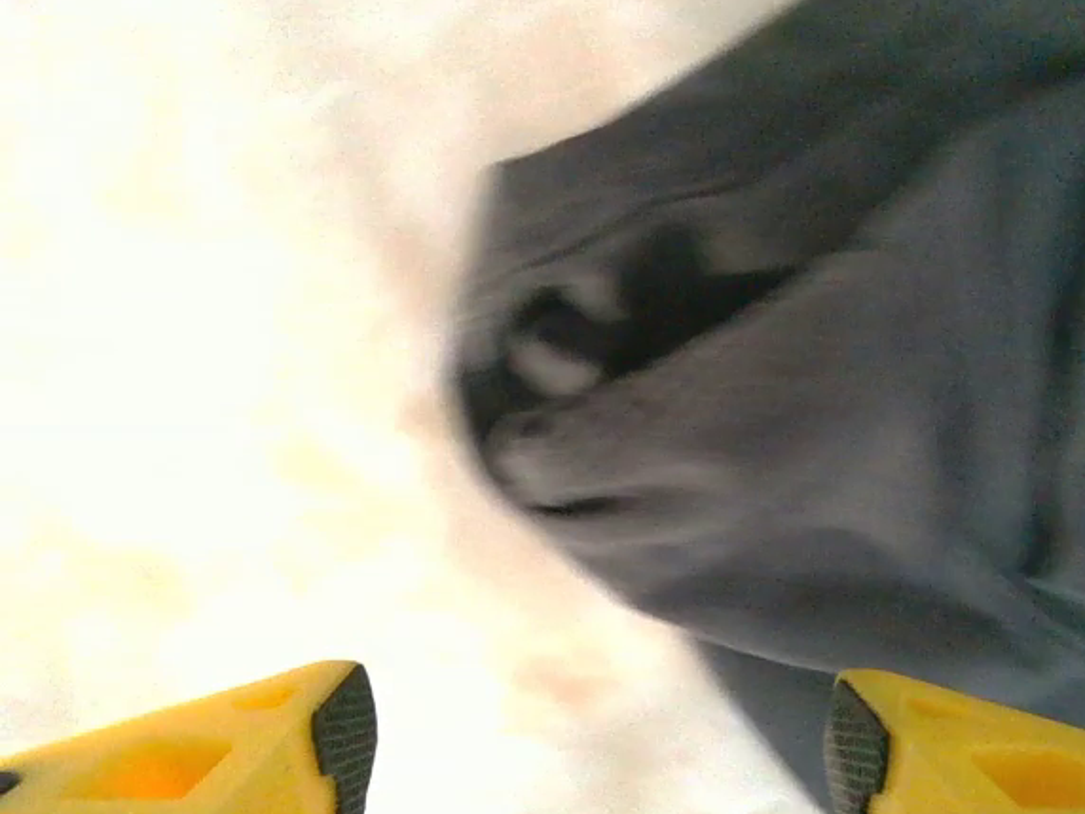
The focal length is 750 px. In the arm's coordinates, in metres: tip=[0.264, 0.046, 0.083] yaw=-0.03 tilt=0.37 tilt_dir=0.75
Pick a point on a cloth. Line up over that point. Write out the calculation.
Cloth: pixel (941, 443)
Spot straight below the gripper: (510, 525)
Error right in the image ≈ 0.092 m
Error up in the image ≈ 0.018 m
Image right, in the arm's axes = (cos(yaw), sin(yaw)) = (cos(-0.03), sin(-0.03)) = (1.000, -0.030)
Image up, in the arm's axes = (-sin(yaw), cos(yaw)) = (0.030, 1.000)
Move = error right × image right + error up × image up = 0.092 × (1.000, -0.030) + 0.018 × (0.030, 1.000) = (0.093, 0.015) m
Target = tip + move = (0.264, 0.046) + (0.093, 0.015) = (0.357, 0.061) m
Distance to move = √(0.093² + 0.015²) = 0.094 m
Lined up before the move (within 0.02 m)? 0.094 ≥ 0.02, so no
